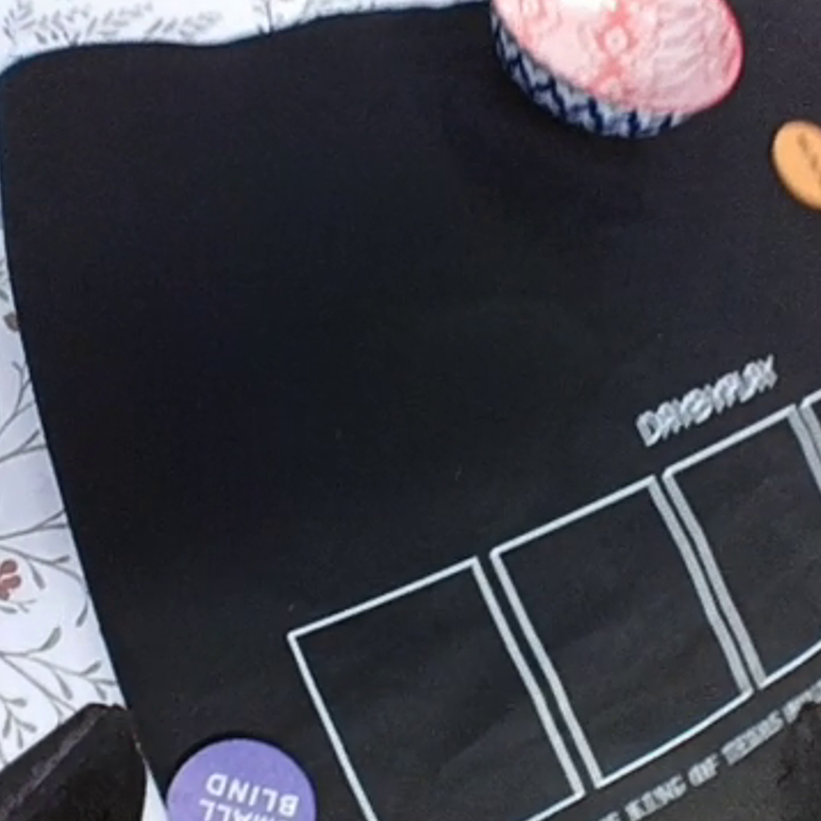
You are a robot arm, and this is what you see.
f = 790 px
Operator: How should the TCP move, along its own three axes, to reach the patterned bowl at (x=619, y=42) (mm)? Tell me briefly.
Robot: Go 78 mm to the right, 74 mm up and 333 mm forward.
